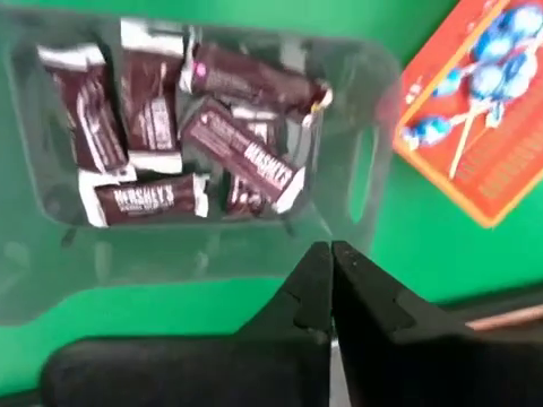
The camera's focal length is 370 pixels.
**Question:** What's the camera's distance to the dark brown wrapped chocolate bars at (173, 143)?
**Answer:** Maybe 22.1 centimetres.

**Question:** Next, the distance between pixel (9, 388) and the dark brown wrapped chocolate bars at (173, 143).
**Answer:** They're about 24.3 centimetres apart.

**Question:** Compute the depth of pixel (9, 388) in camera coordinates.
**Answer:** It's about 29.7 centimetres away.

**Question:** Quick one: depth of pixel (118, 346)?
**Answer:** 3.6 centimetres.

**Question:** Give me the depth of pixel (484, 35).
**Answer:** It's 22.7 centimetres away.

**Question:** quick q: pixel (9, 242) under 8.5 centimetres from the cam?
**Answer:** no

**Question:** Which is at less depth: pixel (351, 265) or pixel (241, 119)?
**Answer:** Closer: pixel (351, 265)

